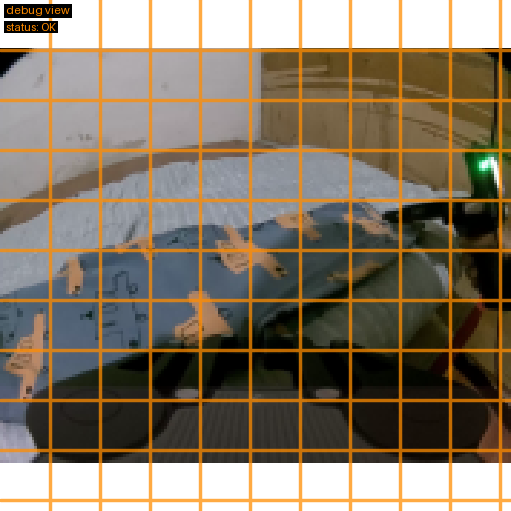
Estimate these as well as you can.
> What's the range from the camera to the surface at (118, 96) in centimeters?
Approximately 85.7 cm.
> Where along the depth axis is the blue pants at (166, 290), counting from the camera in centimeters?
Approximately 19.6 cm.
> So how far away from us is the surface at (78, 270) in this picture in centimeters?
Approximately 20.4 cm.
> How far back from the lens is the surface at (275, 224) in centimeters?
Approximately 28.3 cm.
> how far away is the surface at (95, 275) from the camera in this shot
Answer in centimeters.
Approximately 20.1 cm.
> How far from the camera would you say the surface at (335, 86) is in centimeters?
Approximately 73.3 cm.
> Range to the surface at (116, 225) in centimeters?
Approximately 33.1 cm.
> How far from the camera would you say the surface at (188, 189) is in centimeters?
Approximately 41.9 cm.
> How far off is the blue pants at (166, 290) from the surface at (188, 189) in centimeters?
Approximately 28.6 cm.
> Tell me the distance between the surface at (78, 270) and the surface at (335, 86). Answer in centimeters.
Approximately 106.8 cm.
